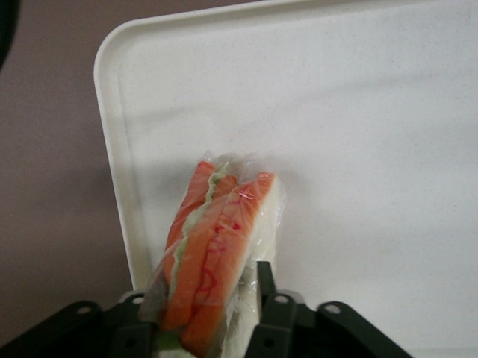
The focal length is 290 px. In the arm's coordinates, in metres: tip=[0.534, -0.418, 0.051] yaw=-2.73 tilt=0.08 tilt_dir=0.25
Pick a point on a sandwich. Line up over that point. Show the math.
Sandwich: at (216, 246)
Spot straight below the gripper: (219, 275)
Error right in the picture ≈ 0.004 m
Error up in the picture ≈ 0.028 m
Picture right, in the arm's axes = (cos(yaw), sin(yaw)) = (cos(-2.73), sin(-2.73)) = (-0.916, -0.400)
Picture up, in the arm's axes = (-sin(yaw), cos(yaw)) = (0.400, -0.916)
Move = error right × picture right + error up × picture up = 0.004 × (-0.916, -0.400) + 0.028 × (0.400, -0.916) = (0.008, -0.027) m
Goal = tip + move = (0.534, -0.418) + (0.008, -0.027) = (0.542, -0.445) m
Distance to move = √(0.008² + (-0.027)²) = 0.028 m
Lined up before moving (within 0.02 m)? 0.028 ≥ 0.02, so no
